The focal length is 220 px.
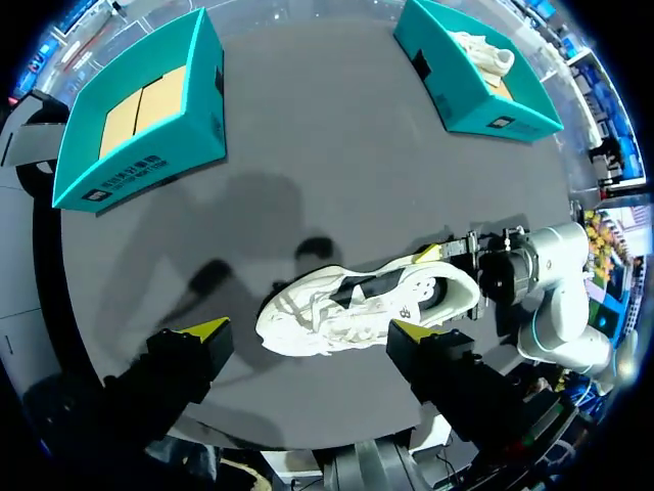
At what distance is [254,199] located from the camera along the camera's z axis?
306 millimetres

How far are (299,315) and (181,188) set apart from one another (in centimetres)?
27.6

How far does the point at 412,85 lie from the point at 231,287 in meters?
0.494

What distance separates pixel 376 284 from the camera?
247 millimetres

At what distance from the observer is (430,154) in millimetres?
316

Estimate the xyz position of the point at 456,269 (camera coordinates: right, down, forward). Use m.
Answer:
(0.172, 0.031, 0.232)

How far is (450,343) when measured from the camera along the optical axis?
0.064m

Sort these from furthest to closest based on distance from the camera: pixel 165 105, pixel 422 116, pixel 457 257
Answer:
1. pixel 422 116
2. pixel 457 257
3. pixel 165 105

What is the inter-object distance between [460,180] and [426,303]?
0.229m

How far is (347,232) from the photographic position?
313 mm

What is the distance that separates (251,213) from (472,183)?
39.4 cm

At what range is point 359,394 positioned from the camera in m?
0.321

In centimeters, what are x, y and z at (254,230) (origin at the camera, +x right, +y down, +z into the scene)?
(-9.4, -2.1, 30.7)

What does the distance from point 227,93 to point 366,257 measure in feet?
1.234

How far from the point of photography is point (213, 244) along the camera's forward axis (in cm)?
30.4

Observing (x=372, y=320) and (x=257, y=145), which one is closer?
(x=372, y=320)

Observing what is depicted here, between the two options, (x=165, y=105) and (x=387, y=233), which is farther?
(x=387, y=233)

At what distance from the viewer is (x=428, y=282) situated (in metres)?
0.275

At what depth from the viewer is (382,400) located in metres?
0.324

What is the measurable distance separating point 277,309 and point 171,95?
296mm

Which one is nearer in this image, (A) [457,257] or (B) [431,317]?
(B) [431,317]

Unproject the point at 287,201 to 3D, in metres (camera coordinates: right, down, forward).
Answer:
(-0.046, -0.064, 0.308)

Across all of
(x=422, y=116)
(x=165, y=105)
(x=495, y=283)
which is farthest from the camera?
(x=422, y=116)
